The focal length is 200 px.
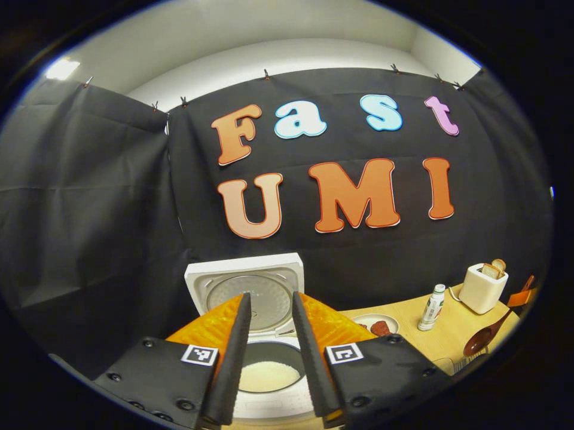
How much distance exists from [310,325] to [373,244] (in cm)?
73.1

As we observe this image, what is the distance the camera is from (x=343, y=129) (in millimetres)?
728

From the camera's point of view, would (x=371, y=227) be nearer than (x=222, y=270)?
No

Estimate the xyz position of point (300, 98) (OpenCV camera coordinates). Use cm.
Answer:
(8.1, -63.3, 75.9)

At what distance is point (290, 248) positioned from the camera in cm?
82.9

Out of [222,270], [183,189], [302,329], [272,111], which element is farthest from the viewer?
[183,189]

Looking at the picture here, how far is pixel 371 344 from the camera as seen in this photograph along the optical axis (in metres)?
0.06

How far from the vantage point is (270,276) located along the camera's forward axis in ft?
1.13

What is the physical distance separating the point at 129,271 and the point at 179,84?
1.40m

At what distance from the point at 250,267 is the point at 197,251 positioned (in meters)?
0.77

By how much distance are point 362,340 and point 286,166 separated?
2.598ft

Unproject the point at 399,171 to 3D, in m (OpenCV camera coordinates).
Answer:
(0.477, -0.204, 0.683)

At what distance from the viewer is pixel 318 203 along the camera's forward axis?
778 mm

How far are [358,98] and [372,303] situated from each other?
1.09 m

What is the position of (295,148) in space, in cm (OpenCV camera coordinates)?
(4.3, -32.9, 78.6)

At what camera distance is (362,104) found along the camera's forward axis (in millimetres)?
694

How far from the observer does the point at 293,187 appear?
79.9 cm

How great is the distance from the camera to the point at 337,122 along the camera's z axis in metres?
0.73

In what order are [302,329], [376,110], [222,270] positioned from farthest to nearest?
[376,110]
[222,270]
[302,329]

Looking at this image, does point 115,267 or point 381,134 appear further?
point 381,134

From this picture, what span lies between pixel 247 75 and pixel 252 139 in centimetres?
54.7

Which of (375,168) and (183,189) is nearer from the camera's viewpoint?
(375,168)

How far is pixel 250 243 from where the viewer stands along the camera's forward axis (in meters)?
0.88
